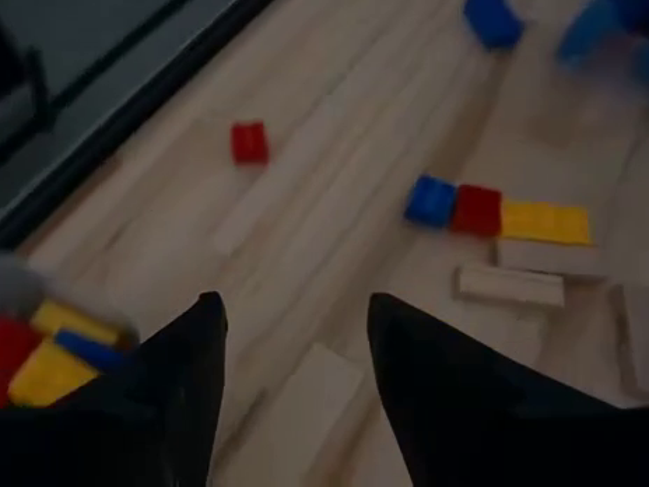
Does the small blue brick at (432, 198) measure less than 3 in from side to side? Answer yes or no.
yes

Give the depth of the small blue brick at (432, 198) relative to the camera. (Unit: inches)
14.2 in

